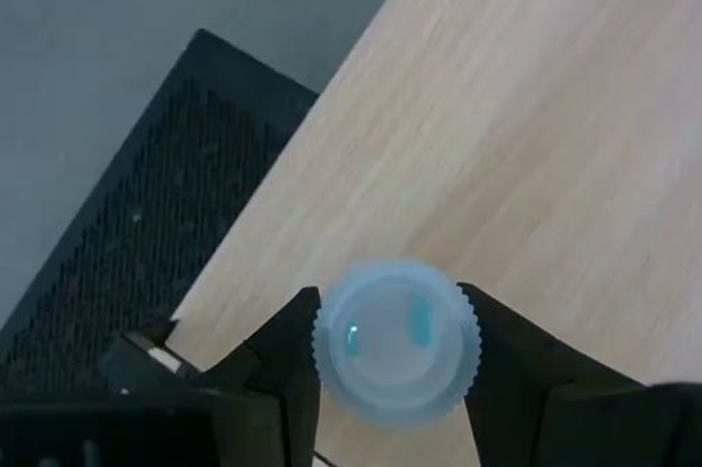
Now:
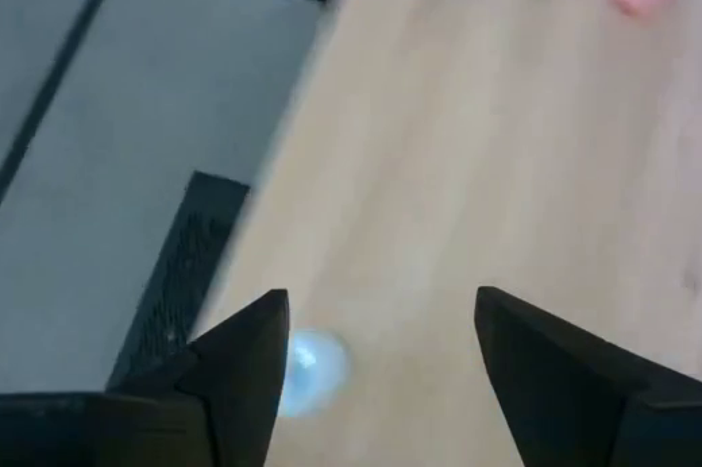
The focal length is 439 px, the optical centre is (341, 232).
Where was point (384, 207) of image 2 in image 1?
[593, 106]
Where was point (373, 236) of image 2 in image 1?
[566, 149]
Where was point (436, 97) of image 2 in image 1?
out of view
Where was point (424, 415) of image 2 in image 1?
hidden
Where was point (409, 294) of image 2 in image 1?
[606, 257]
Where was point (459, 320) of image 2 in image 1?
[676, 315]
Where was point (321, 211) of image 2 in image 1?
[488, 86]
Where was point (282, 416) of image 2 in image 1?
[359, 400]
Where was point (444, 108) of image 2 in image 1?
out of view
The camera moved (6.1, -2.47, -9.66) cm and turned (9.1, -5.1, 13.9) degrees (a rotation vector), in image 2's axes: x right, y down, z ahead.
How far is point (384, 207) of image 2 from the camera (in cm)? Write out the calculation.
In image 1: (593, 106)
Lens distortion: small
Corrected for the turn = (593, 106) rotated by (-9.1, 5.1, -13.9) degrees = (604, 112)
Disparity in x = 604 - 384 = 220 px
Pixels from centre = 604 - 341 = 263 px
Depth = (focal length · move right - pixels from centre · move ahead) / disparity = (439 · 6.1 - 263 · (-9.66)) / 220 = (2677.9 - (-2540.58)) / 220 = 5218.48 / 220 = 23.7 cm
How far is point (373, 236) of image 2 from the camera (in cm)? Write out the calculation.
In image 1: (566, 149)
Lens distortion: small
Corrected for the turn = (566, 149) rotated by (-9.1, 5.1, -13.9) degrees = (591, 160)
Disparity in x = 591 - 373 = 218 px
Pixels from centre = 591 - 341 = 250 px
Depth = (focal length · move right - pixels from centre · move ahead) / disparity = (439 · 6.1 - 250 · (-9.66)) / 218 = (2677.9 - (-2415)) / 218 = 5092.9 / 218 = 23.4 cm
